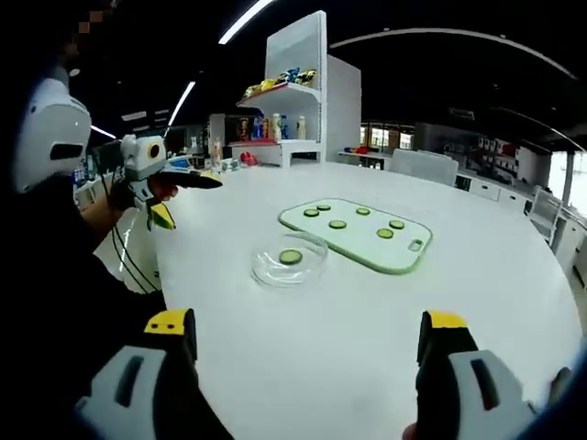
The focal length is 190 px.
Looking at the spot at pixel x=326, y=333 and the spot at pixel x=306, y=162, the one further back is the spot at pixel x=306, y=162.
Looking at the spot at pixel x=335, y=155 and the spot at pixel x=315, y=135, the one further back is the spot at pixel x=335, y=155.
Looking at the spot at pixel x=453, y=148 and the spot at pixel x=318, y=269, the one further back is the spot at pixel x=453, y=148.
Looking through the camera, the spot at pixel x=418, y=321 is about 0.5 ft away.
